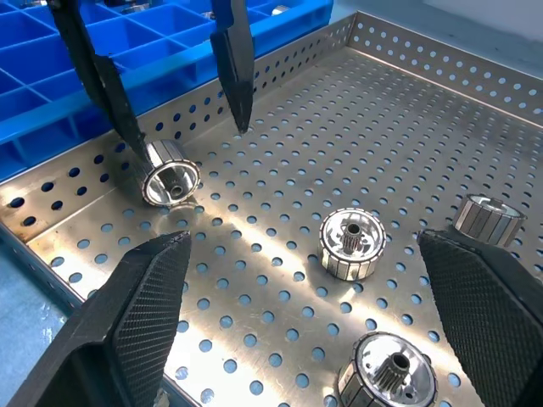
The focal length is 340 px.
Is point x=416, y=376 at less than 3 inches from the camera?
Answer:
no
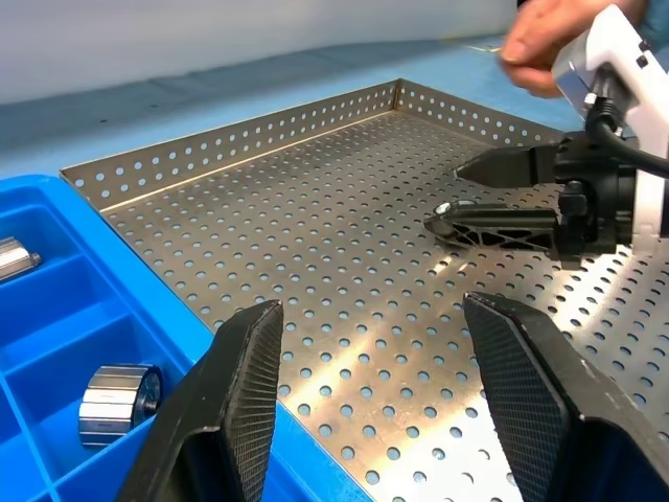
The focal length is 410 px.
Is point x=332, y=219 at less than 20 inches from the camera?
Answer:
yes
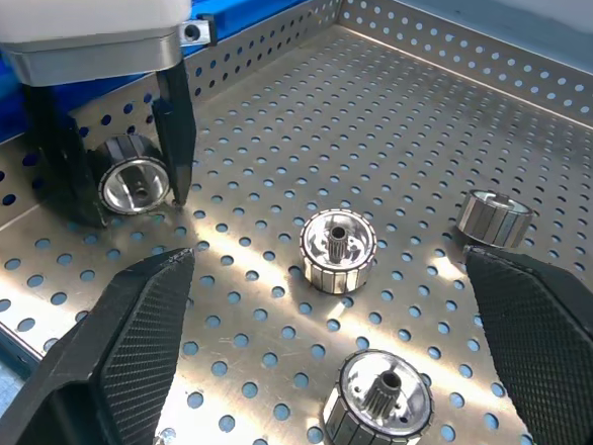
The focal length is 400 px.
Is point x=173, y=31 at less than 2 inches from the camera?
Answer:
no
